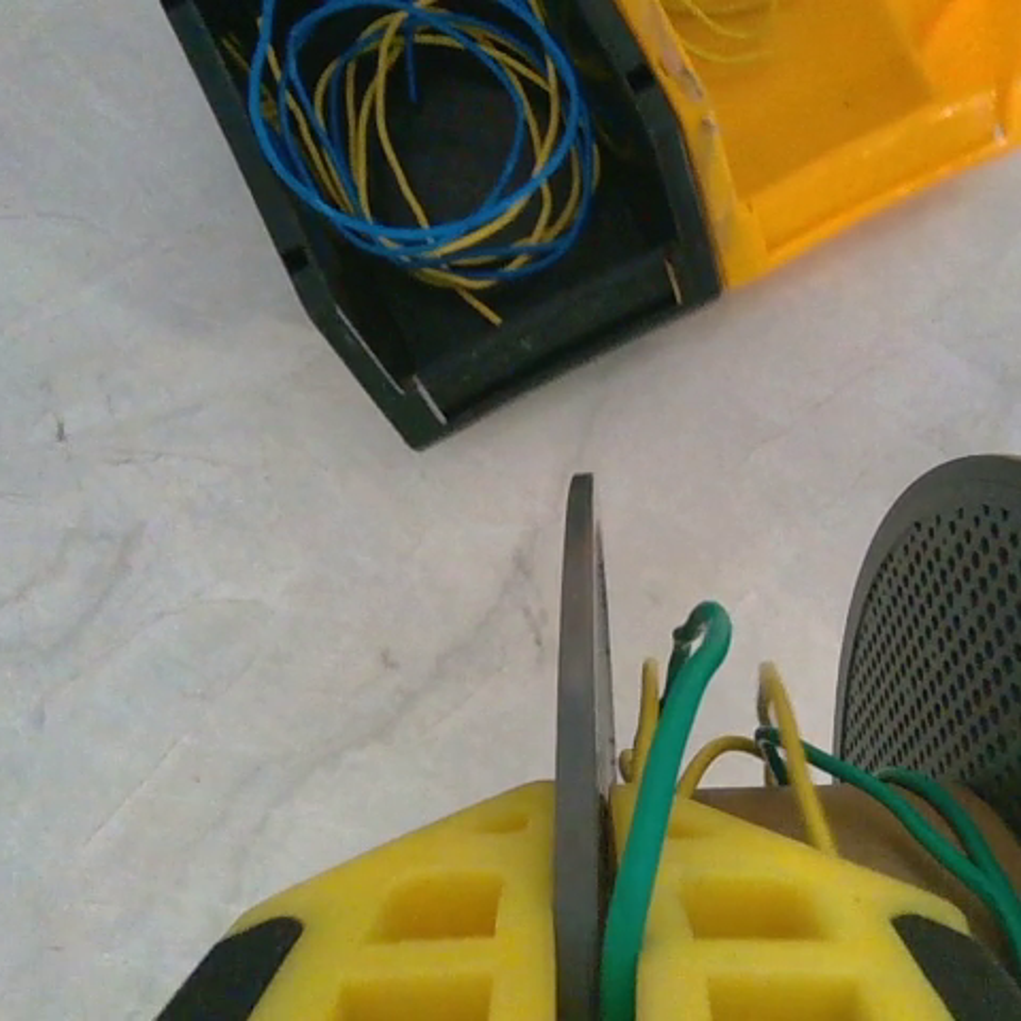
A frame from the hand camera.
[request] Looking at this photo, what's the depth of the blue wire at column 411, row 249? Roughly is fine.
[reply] 11 inches.
